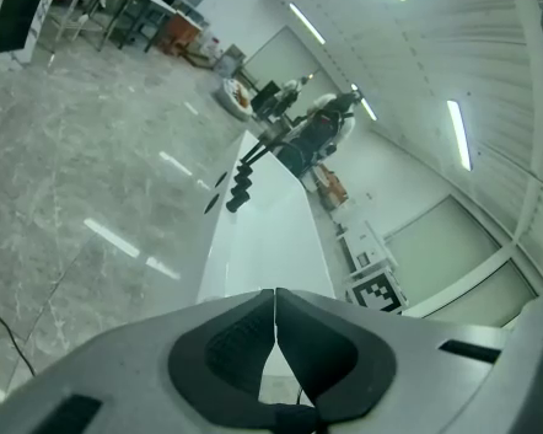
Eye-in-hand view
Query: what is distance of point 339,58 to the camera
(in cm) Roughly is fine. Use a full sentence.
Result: Looking through the camera, point 339,58 is about 375 cm away.
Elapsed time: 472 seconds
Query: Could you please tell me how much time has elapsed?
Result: The elapsed time is 472 seconds.
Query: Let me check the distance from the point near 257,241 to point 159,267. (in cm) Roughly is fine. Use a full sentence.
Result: distance from the point near 257,241 to point 159,267 is roughly 73 cm
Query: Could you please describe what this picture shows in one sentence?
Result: A wide-angle, tilted view from a gripper with dark fingers shows a long white surface with dark objects on it, in a bright room with a shiny grey marbled floor, strip lights and equipment in the background.
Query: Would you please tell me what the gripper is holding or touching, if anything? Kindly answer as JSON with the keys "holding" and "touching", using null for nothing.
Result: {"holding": null, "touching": null}
